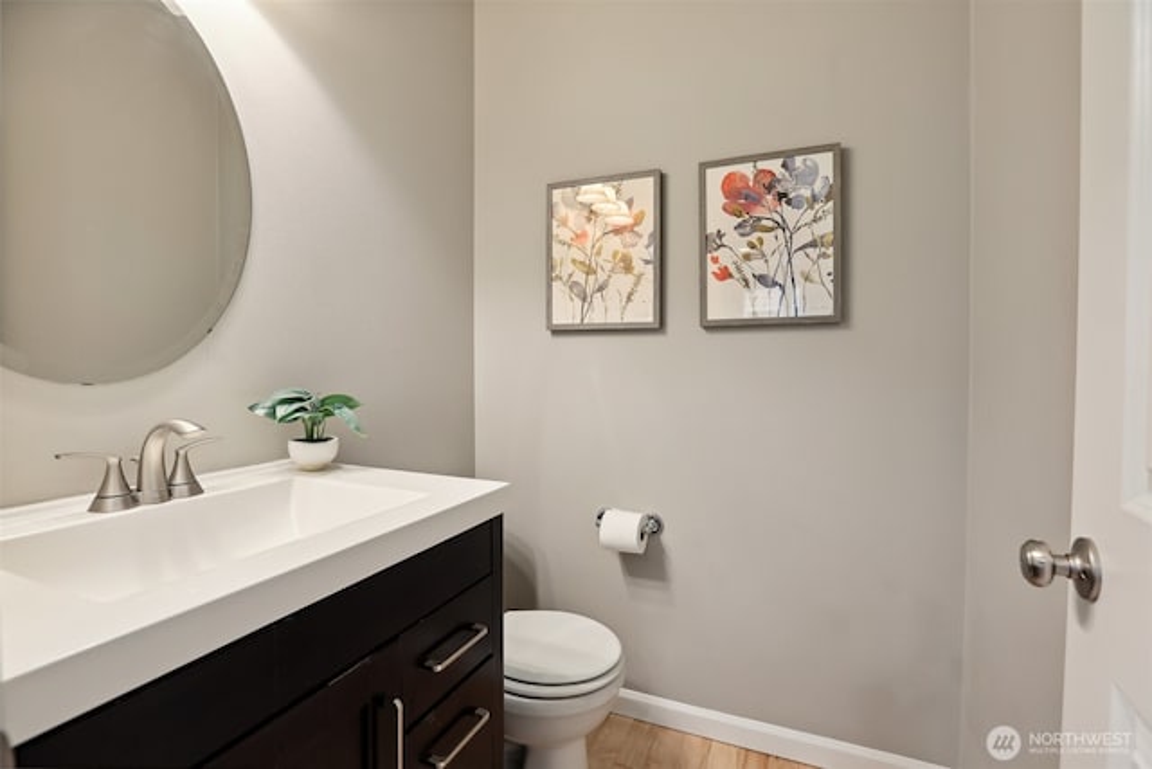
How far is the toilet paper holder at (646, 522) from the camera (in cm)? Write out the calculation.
Opposite edges: (595, 516), (663, 526)
Actual size ≈ 22.1 cm
Apparent size = √((663 − 595)² + (526 − 516)²) = 69 px
Focal length ≈ 560 px
Depth = focal length × actual size ÷ apparent size = 560 × 22.1 ÷ 69 = 179.4 cm
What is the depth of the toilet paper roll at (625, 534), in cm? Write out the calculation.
Opposite edges: (597, 534), (647, 534)
Actual size ≈ 15.6 cm
Apparent size = 647 − 597 = 50 px
Depth = focal length × actual size ÷ apparent size = 560 × 15.6 ÷ 50 = 174.7 cm
